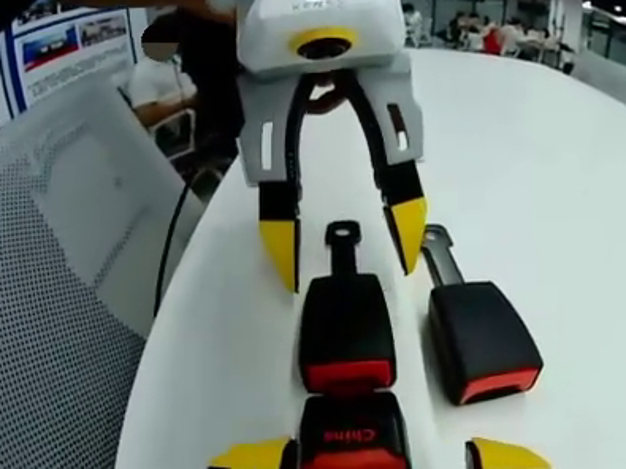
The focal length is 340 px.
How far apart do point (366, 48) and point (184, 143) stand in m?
1.911

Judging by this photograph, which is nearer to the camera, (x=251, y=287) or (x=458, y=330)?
(x=458, y=330)

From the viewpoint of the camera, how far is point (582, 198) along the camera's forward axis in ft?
0.979

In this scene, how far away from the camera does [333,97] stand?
216 mm

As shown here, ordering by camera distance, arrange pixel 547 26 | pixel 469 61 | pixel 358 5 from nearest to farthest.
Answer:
pixel 358 5 < pixel 469 61 < pixel 547 26

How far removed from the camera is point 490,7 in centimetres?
377.3

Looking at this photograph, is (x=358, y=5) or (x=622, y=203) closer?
(x=358, y=5)

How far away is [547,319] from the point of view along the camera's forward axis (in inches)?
7.41

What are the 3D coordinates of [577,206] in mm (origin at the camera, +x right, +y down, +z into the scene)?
(286, -41, 286)

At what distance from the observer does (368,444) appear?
0.123 m

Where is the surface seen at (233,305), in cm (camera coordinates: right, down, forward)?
(-6.1, 5.1, 24.5)

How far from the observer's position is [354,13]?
4.22 inches

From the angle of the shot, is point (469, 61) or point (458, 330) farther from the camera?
point (469, 61)

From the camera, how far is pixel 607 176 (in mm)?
337

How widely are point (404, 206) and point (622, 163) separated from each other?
485mm

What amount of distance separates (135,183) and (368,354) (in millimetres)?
278

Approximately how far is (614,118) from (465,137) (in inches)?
22.68

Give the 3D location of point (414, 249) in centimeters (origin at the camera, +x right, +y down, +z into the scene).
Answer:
(6.2, 0.9, 20.1)

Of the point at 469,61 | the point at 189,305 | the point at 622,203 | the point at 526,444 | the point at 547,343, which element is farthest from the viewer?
the point at 469,61

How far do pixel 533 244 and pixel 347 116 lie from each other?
1.250 ft

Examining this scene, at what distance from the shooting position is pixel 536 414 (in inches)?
5.50

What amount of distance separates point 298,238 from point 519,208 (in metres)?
0.234

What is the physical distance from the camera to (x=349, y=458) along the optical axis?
0.120 metres
